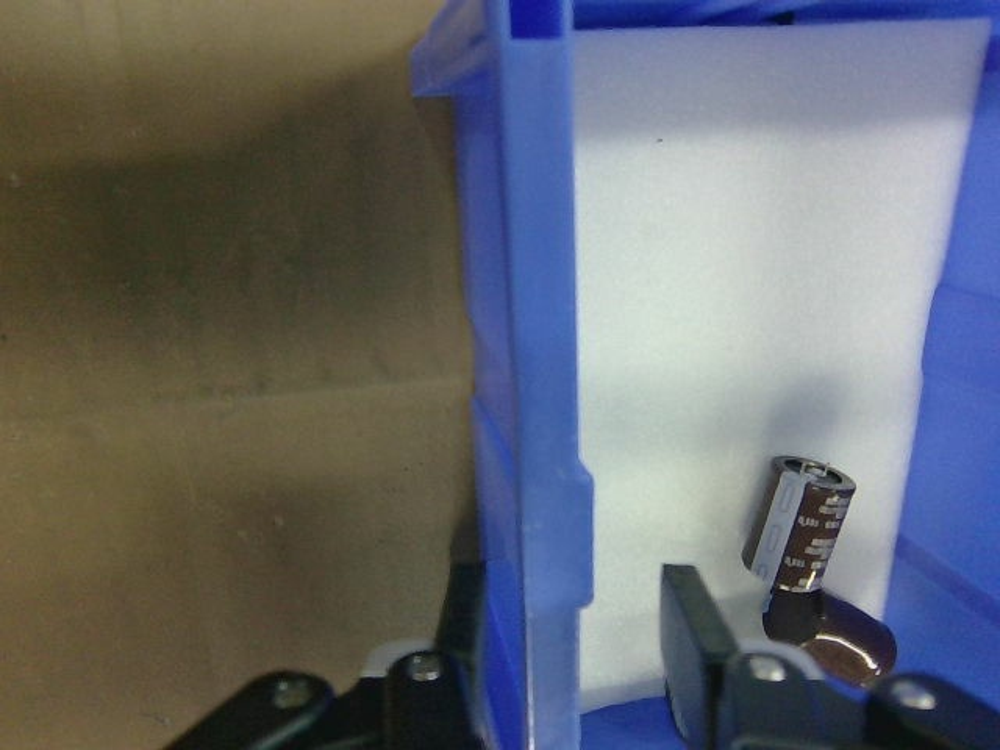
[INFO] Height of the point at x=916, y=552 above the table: 0.016 m.
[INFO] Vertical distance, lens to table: 0.253 m.
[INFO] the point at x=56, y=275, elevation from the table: 0.000 m.
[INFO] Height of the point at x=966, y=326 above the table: 0.021 m.
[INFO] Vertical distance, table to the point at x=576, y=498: 0.135 m.
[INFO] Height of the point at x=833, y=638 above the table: 0.037 m.
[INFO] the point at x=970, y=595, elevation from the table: 0.049 m.
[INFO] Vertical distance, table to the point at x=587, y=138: 0.000 m.
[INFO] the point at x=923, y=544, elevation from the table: 0.019 m.
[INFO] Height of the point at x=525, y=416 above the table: 0.136 m.
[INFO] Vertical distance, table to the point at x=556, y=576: 0.134 m.
